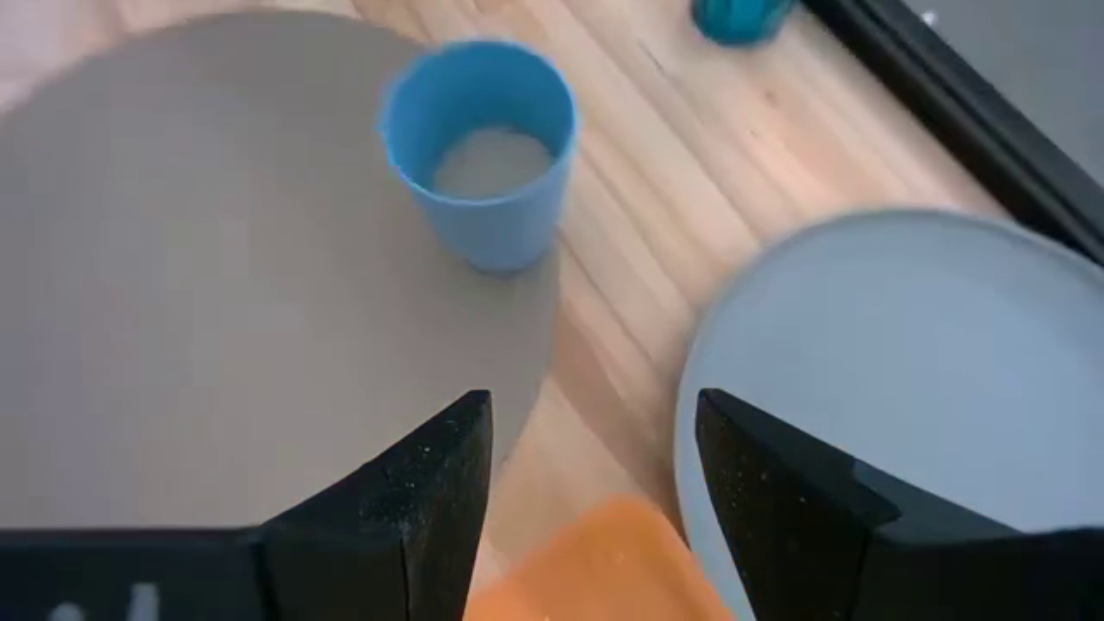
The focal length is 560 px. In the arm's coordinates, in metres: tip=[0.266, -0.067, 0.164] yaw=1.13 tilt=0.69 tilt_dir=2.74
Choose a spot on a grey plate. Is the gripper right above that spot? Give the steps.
Grey plate: pixel (897, 380)
Spot straight below the gripper: (580, 471)
Offset right in the image ≈ 0.172 m
Offset up in the image ≈ 0.048 m
Image right, in the arm's axes = (cos(yaw), sin(yaw)) = (cos(1.13), sin(1.13)) = (0.427, 0.904)
Image up, in the arm's axes = (-sin(yaw), cos(yaw)) = (-0.904, 0.427)
Move = offset right × image right + offset up × image up = 0.172 × (0.427, 0.904) + 0.048 × (-0.904, 0.427) = (0.030, 0.176) m
New position = tip + move = (0.266, -0.067) + (0.030, 0.176) = (0.296, 0.109) m
Distance to move = √(0.030² + 0.176²) = 0.179 m
Lined up (within 0.02 m)? 0.179 ≥ 0.02, so no
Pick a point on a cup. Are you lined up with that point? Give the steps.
Cup: pixel (480, 145)
Spot straight below the gripper: (580, 471)
Offset right in the image ≈ -0.057 m
Offset up in the image ≈ 0.189 m
Image right, in the arm's axes = (cos(yaw), sin(yaw)) = (cos(1.13), sin(1.13)) = (0.427, 0.904)
Image up, in the arm's axes = (-sin(yaw), cos(yaw)) = (-0.904, 0.427)
Move = offset right × image right + offset up × image up = -0.057 × (0.427, 0.904) + 0.189 × (-0.904, 0.427) = (-0.195, 0.029) m
New position = tip + move = (0.266, -0.067) + (-0.195, 0.029) = (0.071, -0.038) m
Distance to move = √((-0.195)² + 0.029²) = 0.197 m
Lined up (within 0.02 m)? 0.197 ≥ 0.02, so no
